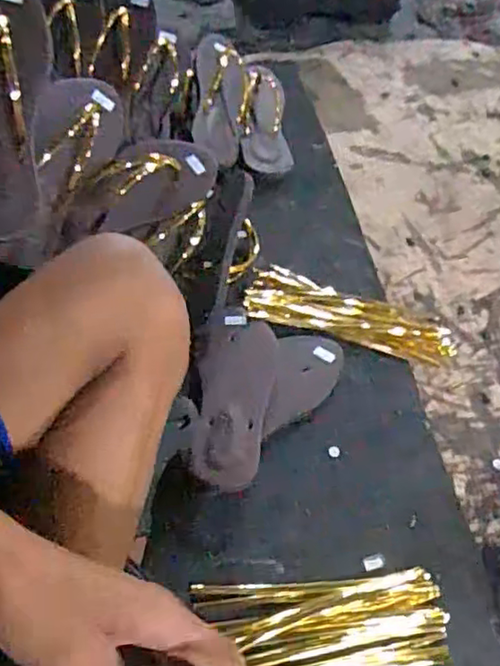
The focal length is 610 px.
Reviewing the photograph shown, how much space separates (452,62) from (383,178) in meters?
0.29

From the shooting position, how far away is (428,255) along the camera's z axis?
84.1 centimetres

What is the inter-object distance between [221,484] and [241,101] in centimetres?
58.7

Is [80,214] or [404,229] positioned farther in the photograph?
[404,229]

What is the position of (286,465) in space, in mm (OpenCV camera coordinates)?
(37, 139, 617)

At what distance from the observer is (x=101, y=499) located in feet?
1.51

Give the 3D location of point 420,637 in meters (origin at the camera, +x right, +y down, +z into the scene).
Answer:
(0.155, 0.278, 0.530)

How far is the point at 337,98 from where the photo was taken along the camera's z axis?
1012mm

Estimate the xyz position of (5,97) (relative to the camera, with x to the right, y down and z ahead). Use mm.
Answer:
(-230, -219, 590)

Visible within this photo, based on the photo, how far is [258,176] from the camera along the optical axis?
2.777ft

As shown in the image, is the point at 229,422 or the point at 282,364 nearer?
the point at 229,422

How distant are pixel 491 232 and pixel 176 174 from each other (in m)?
0.45

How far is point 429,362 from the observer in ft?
2.39

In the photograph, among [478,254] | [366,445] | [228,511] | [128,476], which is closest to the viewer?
[128,476]

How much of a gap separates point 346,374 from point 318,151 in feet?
1.27

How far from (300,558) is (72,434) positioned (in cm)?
25.9

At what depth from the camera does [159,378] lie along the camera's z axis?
47.9 centimetres

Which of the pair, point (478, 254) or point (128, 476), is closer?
point (128, 476)

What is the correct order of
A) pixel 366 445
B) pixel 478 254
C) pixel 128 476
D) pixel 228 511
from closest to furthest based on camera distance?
pixel 128 476, pixel 228 511, pixel 366 445, pixel 478 254

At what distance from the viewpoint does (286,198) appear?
0.83 m

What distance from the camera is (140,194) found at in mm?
667

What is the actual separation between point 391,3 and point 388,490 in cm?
93.0

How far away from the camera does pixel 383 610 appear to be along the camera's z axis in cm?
53.8
